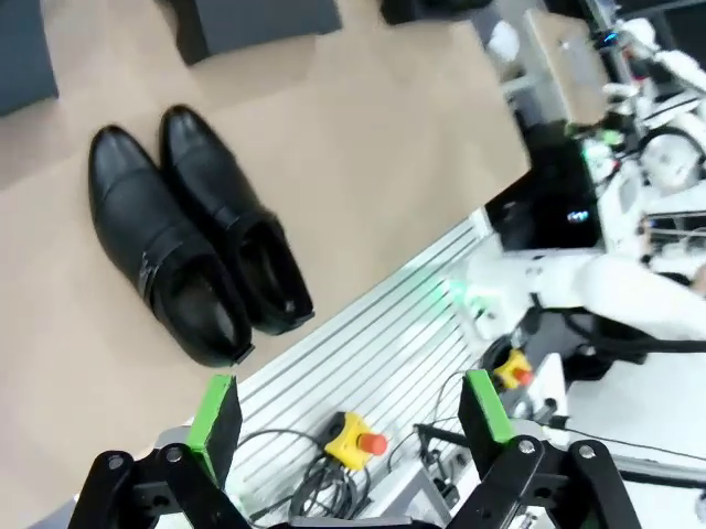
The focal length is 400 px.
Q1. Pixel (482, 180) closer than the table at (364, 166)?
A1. No.

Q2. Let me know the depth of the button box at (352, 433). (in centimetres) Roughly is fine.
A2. About 63 centimetres.

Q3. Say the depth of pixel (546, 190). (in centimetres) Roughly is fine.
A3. About 177 centimetres.

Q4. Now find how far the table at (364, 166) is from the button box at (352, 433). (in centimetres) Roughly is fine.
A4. About 43 centimetres.

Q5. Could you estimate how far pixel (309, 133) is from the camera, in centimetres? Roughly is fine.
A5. About 51 centimetres.

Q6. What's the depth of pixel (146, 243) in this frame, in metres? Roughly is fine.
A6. About 0.32 metres.

